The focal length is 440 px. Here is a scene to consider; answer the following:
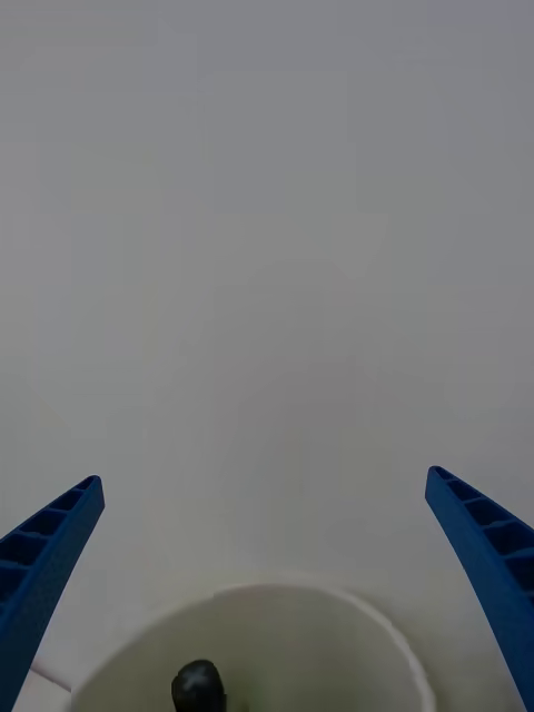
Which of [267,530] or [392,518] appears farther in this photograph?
[267,530]

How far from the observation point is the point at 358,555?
0.874 ft

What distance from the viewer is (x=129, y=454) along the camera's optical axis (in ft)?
1.18

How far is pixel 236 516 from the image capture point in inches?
12.26

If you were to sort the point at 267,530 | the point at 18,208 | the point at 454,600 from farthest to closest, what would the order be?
the point at 18,208
the point at 267,530
the point at 454,600

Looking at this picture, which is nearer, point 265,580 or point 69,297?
point 265,580

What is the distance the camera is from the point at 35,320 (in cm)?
38.1

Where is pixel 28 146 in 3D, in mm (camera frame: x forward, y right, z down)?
(340, -186, -166)

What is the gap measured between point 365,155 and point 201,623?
326mm

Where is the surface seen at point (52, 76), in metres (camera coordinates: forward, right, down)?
(0.315, -0.155, -0.205)

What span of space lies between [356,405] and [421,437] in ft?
0.13

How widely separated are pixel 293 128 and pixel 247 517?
25.0cm

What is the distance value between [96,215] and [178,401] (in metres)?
0.16

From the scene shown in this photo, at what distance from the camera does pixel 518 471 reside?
0.21m

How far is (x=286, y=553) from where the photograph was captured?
0.30 m

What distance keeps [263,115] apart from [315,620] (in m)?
0.32

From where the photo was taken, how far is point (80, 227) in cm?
34.3

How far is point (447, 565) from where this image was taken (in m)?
0.24

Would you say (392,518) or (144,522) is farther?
(144,522)

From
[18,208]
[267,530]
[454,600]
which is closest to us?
[454,600]

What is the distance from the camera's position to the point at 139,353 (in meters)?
0.34

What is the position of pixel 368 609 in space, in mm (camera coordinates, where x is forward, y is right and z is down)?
(265, 63, 155)

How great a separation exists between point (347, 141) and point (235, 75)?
0.275 feet
